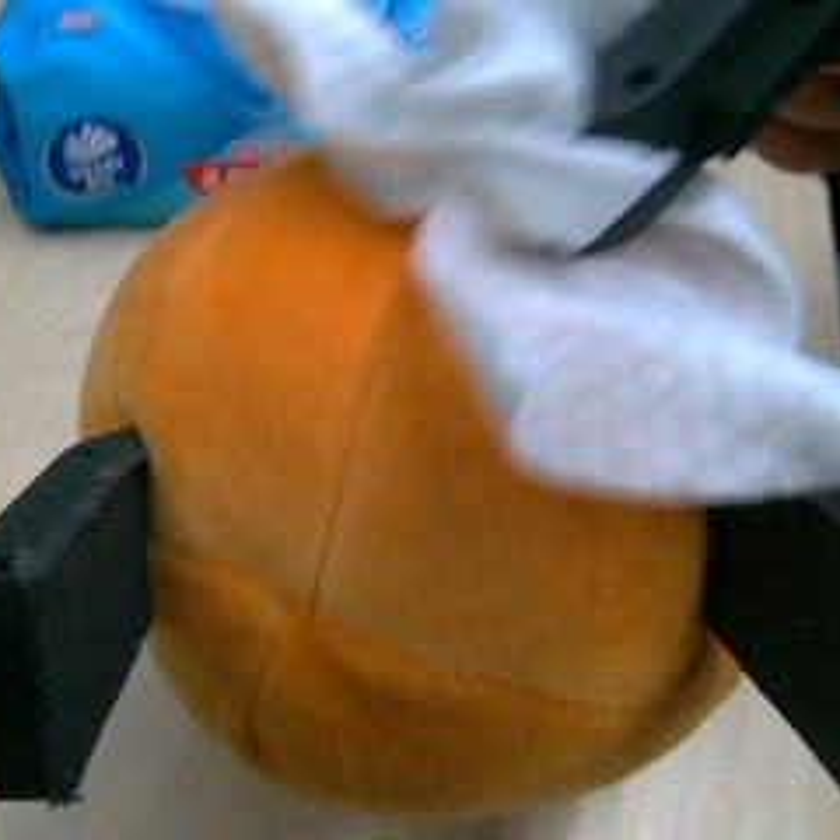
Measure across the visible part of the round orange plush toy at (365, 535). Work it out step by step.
Real span ≈ 8.3 cm
Opposite edges: (116, 295), (618, 778)
Span in pixels = √((618 - 116)² + (778 - 295)²) = 697 px
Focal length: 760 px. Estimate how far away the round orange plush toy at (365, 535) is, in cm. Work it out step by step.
Distance = focal length × real span / span in pixels = 760 × 8.3 / 697 = 9.1 cm
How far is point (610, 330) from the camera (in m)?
0.08
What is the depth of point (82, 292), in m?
0.27
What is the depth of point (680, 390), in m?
0.08
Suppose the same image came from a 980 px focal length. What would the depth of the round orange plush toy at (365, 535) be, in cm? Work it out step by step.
Distance = focal length × real span / span in pixels = 980 × 8.3 / 697 = 11.7 cm
